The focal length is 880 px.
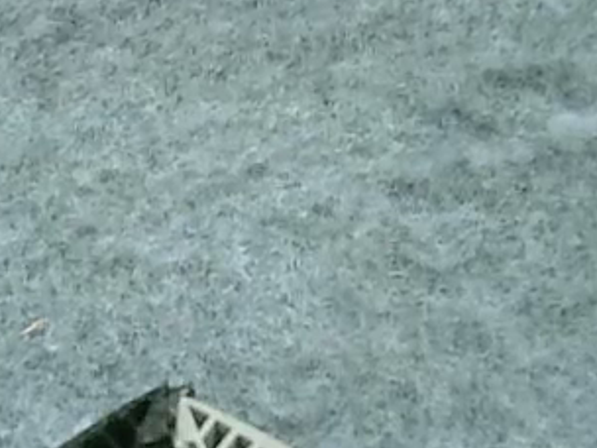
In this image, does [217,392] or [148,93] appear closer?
[217,392]

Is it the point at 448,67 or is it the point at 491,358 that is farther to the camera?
the point at 448,67

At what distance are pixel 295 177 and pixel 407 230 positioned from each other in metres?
0.02

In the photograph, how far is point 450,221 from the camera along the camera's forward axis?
161 mm

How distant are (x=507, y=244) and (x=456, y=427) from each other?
3.3 cm

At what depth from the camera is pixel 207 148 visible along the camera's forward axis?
0.17 metres

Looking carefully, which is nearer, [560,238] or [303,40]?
[560,238]

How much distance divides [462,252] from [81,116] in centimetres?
8.0

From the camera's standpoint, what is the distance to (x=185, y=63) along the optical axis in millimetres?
179

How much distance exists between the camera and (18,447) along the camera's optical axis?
15.6cm

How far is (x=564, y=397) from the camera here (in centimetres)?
14.9

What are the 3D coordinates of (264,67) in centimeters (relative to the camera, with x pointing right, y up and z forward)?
(-0.7, 3.1, 17.7)

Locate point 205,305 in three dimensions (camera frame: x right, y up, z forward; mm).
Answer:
(-17, -15, 160)

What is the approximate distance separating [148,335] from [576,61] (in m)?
0.09

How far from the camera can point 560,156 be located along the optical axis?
0.535 ft

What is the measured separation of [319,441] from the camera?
14.9 cm

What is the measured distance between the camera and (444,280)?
0.16 metres

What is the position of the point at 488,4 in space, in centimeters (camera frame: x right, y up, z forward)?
(3.6, 4.1, 17.6)

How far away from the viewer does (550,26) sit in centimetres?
17.2

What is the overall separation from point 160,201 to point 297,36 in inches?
1.68
